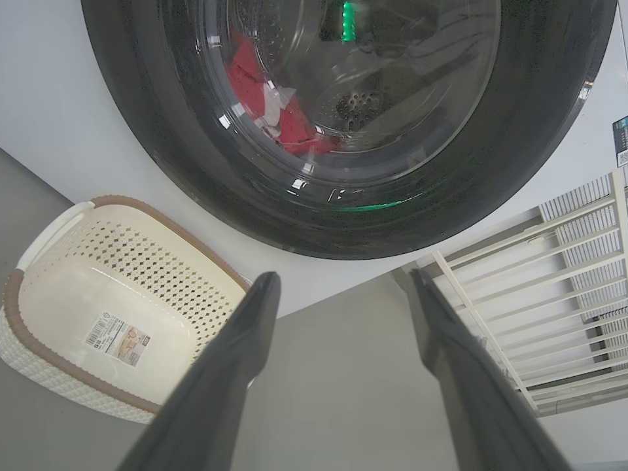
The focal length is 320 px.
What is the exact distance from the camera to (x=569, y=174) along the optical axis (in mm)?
380

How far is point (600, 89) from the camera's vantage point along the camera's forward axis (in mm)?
319

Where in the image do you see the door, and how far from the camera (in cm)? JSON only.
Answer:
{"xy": [186, 163], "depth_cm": 39.7}

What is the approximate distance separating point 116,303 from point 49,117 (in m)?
0.273

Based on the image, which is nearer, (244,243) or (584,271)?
(244,243)

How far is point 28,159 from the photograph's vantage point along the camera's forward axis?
471 mm

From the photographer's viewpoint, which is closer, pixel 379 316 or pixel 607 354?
pixel 379 316

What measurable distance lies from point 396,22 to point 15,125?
498mm

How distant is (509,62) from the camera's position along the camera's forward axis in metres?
0.301

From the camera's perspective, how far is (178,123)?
37.5 centimetres

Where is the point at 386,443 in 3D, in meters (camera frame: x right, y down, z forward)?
(0.219, 0.626, 0.902)

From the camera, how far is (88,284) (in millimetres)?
496

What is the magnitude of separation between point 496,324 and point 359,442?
1.353 meters

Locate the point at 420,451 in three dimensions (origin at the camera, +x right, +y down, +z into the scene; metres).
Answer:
(0.370, 0.753, 1.027)

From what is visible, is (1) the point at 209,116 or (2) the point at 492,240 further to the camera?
(2) the point at 492,240

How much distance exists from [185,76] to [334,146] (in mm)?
197

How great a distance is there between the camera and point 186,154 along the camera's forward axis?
0.392 m

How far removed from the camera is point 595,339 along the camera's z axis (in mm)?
1726

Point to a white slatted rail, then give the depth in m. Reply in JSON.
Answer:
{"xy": [560, 276], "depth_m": 1.479}
